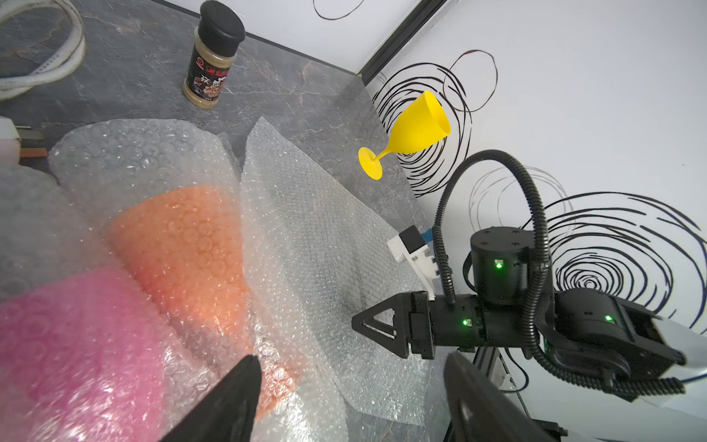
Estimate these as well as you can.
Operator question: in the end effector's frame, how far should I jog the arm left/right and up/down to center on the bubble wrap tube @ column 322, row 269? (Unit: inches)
Left 1.5 inches / down 4.7 inches
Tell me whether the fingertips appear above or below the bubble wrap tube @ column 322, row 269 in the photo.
Below
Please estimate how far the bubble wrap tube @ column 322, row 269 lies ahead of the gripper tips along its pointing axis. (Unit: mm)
214 millimetres
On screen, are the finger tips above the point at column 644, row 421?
Yes
